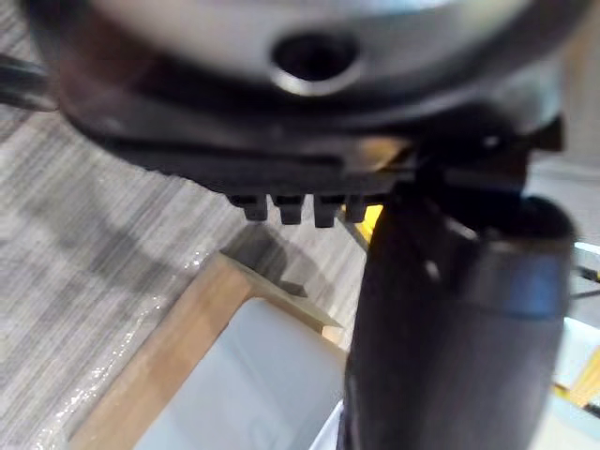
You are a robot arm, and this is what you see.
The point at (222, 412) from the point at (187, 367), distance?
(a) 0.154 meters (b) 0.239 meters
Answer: a
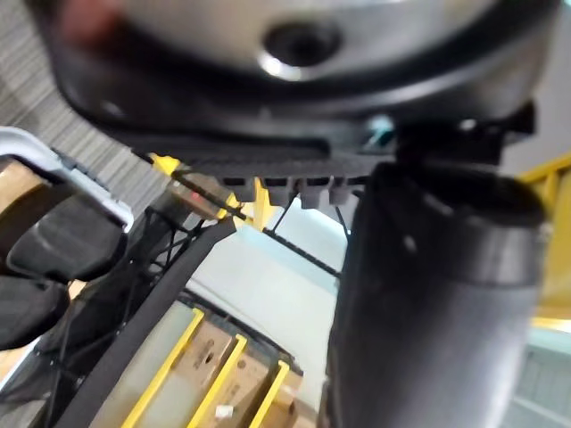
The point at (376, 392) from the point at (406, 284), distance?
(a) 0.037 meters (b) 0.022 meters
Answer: b
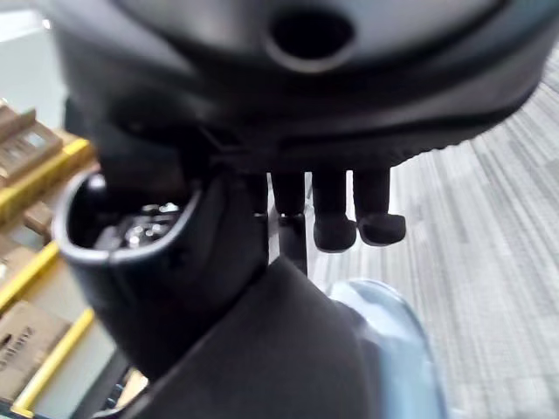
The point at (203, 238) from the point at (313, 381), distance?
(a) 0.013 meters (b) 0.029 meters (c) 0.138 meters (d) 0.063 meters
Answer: d
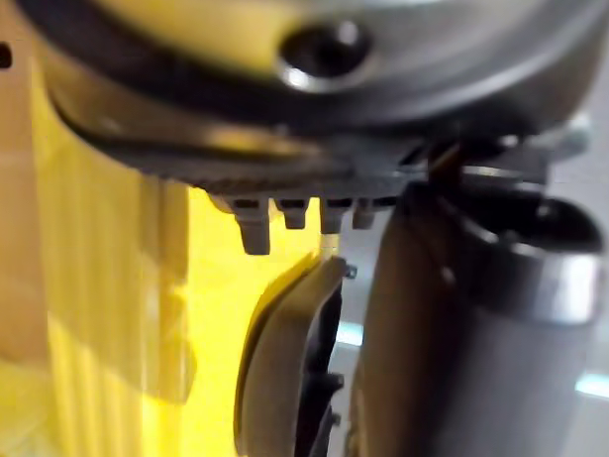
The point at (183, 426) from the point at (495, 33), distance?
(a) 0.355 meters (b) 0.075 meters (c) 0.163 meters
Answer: c
